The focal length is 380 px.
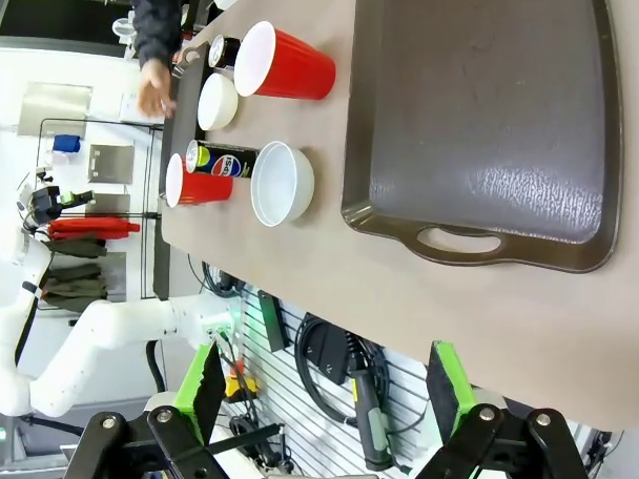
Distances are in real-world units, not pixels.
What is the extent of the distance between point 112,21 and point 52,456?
5.26m

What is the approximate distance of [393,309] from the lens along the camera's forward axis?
1.314ft

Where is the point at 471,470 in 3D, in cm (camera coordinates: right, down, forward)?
(3.3, 5.0, 6.8)

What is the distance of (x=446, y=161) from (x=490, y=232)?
0.267 ft

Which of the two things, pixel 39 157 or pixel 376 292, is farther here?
pixel 39 157

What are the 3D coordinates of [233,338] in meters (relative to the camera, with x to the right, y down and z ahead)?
(-0.230, 0.266, 0.984)

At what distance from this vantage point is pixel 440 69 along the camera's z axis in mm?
340

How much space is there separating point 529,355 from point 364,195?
242mm

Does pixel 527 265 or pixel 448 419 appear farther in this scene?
pixel 527 265

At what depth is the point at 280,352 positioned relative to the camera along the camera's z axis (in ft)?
2.74

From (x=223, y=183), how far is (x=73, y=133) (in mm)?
3759

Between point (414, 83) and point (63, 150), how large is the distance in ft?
13.26

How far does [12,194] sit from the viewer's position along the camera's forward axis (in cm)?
302.1

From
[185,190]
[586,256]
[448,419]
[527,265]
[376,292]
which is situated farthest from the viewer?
[185,190]

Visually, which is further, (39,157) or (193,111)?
(39,157)

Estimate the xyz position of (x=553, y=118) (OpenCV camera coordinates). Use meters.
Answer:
(0.188, -0.098, 0.257)

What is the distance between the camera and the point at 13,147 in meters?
2.96

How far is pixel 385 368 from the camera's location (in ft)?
1.94

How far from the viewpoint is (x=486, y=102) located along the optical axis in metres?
0.30

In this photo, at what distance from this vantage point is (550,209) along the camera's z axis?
26.5 cm

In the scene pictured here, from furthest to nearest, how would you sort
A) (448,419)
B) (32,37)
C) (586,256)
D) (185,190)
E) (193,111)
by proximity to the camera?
(32,37)
(193,111)
(185,190)
(586,256)
(448,419)

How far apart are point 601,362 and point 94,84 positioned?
450.8 centimetres

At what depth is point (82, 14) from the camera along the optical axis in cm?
313.2
